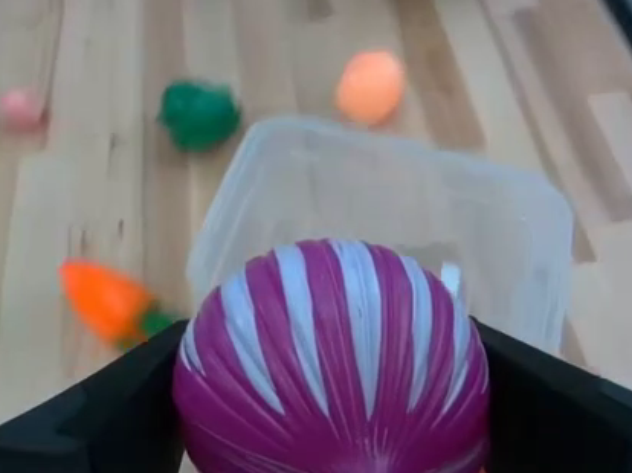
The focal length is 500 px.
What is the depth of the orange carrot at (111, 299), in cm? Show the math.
Real size ≈ 3.8 cm
Opposite edges: (86, 325), (132, 278)
Size in the image = √((132 − 86)² + (325 − 278)²) = 66 px
Distance from the camera = focal length × real size ÷ size in the image = 500 × 3.8 ÷ 66 = 28.8 cm
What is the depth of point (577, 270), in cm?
31.8
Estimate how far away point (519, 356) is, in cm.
8.4
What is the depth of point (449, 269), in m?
0.322
